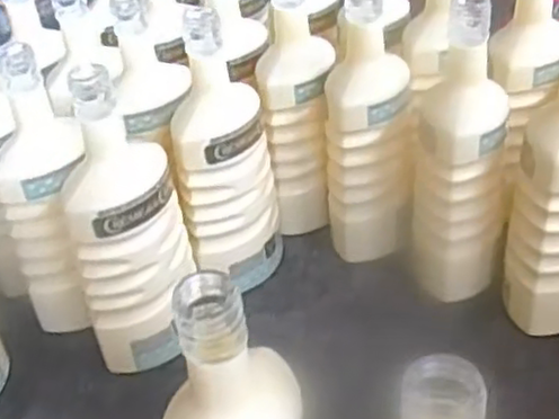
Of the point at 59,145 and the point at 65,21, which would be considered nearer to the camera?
the point at 59,145

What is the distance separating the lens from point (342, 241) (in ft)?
2.316

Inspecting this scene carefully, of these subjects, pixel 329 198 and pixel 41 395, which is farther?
pixel 329 198

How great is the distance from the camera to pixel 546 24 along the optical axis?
643mm

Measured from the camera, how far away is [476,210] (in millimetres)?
611

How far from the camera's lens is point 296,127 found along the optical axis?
0.691m

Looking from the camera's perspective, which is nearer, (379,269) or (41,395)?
(41,395)

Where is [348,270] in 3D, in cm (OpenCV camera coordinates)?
(6.6, 5.8, 71.4)

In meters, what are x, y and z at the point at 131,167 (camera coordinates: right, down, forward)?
(-0.113, -0.032, 0.572)

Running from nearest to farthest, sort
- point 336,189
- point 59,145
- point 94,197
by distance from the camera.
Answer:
point 94,197, point 59,145, point 336,189

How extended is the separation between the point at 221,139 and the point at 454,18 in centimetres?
20.6

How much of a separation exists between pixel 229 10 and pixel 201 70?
0.461 ft

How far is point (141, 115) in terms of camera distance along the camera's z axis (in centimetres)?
66.0

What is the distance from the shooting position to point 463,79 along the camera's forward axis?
1.836 ft

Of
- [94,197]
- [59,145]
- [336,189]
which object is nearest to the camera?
[94,197]

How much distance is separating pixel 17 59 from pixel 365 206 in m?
0.325

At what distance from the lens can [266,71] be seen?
0.680 metres

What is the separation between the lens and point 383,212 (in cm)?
69.9

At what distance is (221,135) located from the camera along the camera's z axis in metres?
0.614

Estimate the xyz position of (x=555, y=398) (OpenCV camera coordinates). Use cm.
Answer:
(20.6, 14.1, 56.5)

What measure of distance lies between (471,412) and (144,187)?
0.363m

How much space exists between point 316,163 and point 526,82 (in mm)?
199

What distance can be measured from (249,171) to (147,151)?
0.332ft
